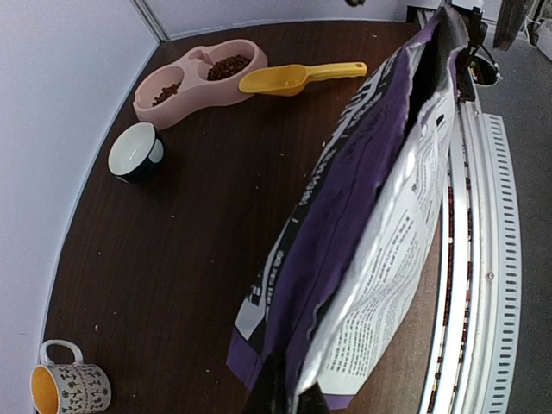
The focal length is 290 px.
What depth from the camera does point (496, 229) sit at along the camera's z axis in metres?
0.34

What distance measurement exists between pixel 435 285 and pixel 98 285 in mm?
551

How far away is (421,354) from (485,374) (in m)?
0.10

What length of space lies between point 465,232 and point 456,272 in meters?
0.06

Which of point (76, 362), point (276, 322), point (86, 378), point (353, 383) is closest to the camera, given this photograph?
point (276, 322)

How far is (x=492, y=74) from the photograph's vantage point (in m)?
0.42

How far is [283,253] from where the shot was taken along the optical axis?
0.407ft

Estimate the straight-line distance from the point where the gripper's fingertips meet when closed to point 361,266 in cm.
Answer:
5.3

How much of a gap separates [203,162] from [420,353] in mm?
445

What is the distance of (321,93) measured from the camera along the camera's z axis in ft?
1.59

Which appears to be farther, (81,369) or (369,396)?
(81,369)

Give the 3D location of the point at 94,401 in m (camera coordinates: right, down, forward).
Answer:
(-0.300, 0.293, 0.327)

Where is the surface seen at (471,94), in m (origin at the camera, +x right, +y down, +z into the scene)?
(0.333, -0.216, 0.411)

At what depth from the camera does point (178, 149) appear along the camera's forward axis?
0.52 meters

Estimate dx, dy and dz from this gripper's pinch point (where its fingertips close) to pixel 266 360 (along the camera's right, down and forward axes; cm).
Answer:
(-0.7, -0.7, -0.7)

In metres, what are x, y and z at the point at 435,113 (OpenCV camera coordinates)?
(0.042, -0.028, 0.069)

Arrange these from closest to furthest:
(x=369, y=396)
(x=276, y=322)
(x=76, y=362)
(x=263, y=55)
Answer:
(x=276, y=322) < (x=369, y=396) < (x=76, y=362) < (x=263, y=55)

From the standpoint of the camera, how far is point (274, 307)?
111 millimetres

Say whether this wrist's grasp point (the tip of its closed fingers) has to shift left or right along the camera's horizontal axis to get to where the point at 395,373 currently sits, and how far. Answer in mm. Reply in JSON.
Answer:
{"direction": "right", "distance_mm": 138}

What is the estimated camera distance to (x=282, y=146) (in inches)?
18.18

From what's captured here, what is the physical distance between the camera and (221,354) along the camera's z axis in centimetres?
36.4

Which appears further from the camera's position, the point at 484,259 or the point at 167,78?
the point at 167,78

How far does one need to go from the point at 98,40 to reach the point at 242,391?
31.77 inches

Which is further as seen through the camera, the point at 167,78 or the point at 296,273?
the point at 167,78

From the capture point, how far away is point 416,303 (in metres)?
0.33

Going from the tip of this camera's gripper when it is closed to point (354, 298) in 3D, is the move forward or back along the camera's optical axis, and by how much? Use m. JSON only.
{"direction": "back", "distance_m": 0.028}

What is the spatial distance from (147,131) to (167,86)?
0.17 m
